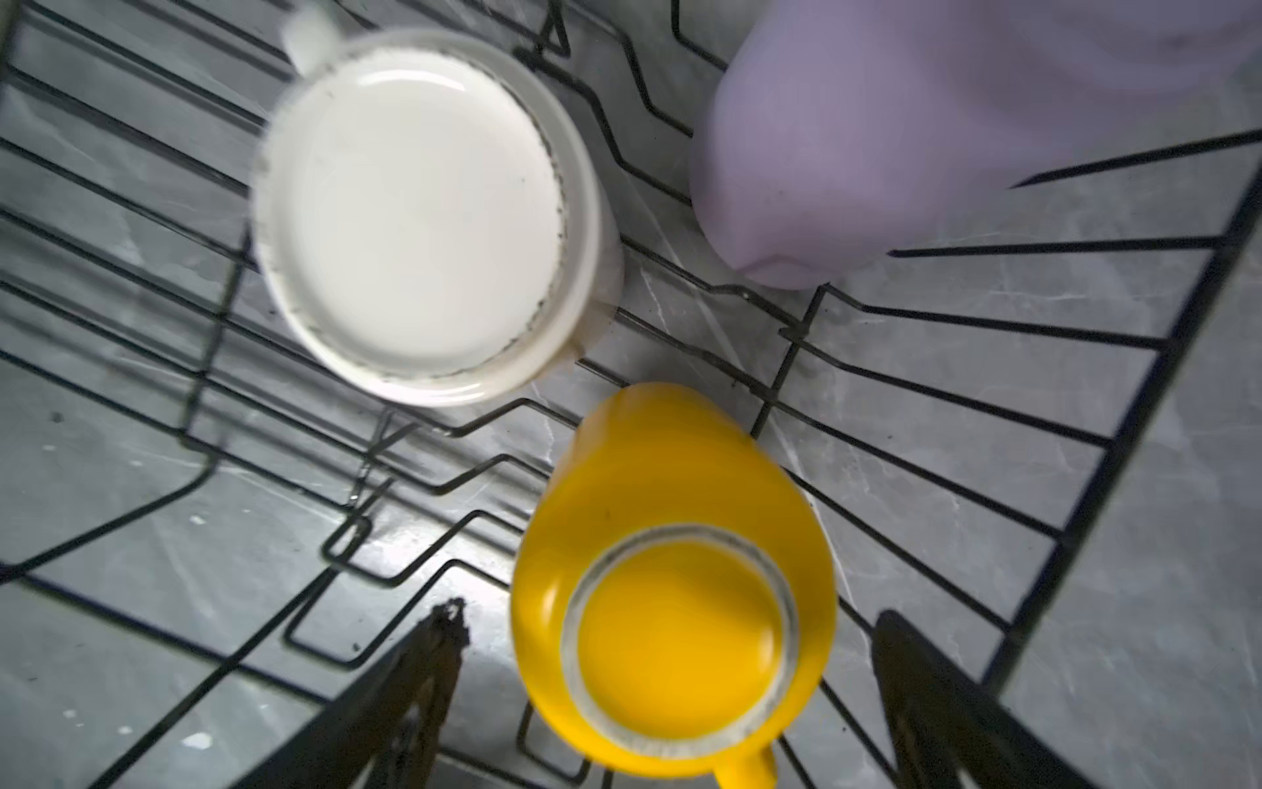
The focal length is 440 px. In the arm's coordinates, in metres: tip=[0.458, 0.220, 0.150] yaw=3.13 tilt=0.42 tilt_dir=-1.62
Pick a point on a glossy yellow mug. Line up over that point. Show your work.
Glossy yellow mug: pixel (672, 606)
Going straight down, the gripper lands at: (656, 632)
Error right in the picture ≈ 0.003 m
Error up in the picture ≈ 0.006 m
Picture right, in the arm's axes = (cos(yaw), sin(yaw)) = (cos(3.13), sin(3.13)) = (-1.000, 0.012)
Picture up, in the arm's axes = (-sin(yaw), cos(yaw)) = (-0.012, -1.000)
Move = error right × picture right + error up × picture up = 0.003 × (-1.000, 0.012) + 0.006 × (-0.012, -1.000) = (-0.003, -0.006) m
Goal = tip + move = (0.458, 0.220) + (-0.003, -0.006) = (0.455, 0.214) m
Distance to move = √((-0.003)² + (-0.006)²) = 0.007 m
Lined up to begin with (within 0.02 m)? 0.007 < 0.02, so yes
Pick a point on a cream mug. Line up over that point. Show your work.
Cream mug: pixel (440, 248)
Going straight down, the gripper lands at: (656, 632)
Error right in the picture ≈ -0.049 m
Error up in the picture ≈ 0.078 m
Picture right, in the arm's axes = (cos(yaw), sin(yaw)) = (cos(3.13), sin(3.13)) = (-1.000, 0.012)
Picture up, in the arm's axes = (-sin(yaw), cos(yaw)) = (-0.012, -1.000)
Move = error right × picture right + error up × picture up = -0.049 × (-1.000, 0.012) + 0.078 × (-0.012, -1.000) = (0.048, -0.079) m
Goal = tip + move = (0.458, 0.220) + (0.048, -0.079) = (0.506, 0.141) m
Distance to move = √(0.048² + (-0.079)²) = 0.092 m
Lined up to begin with (within 0.02 m)? 0.092 ≥ 0.02, so no
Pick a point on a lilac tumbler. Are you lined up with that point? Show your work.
Lilac tumbler: pixel (887, 110)
Going straight down, the gripper lands at: (656, 632)
Error right in the picture ≈ 0.043 m
Error up in the picture ≈ 0.098 m
Picture right, in the arm's axes = (cos(yaw), sin(yaw)) = (cos(3.13), sin(3.13)) = (-1.000, 0.012)
Picture up, in the arm's axes = (-sin(yaw), cos(yaw)) = (-0.012, -1.000)
Move = error right × picture right + error up × picture up = 0.043 × (-1.000, 0.012) + 0.098 × (-0.012, -1.000) = (-0.044, -0.097) m
Goal = tip + move = (0.458, 0.220) + (-0.044, -0.097) = (0.414, 0.123) m
Distance to move = √((-0.044)² + (-0.097)²) = 0.107 m
Lined up (within 0.02 m)? 0.107 ≥ 0.02, so no
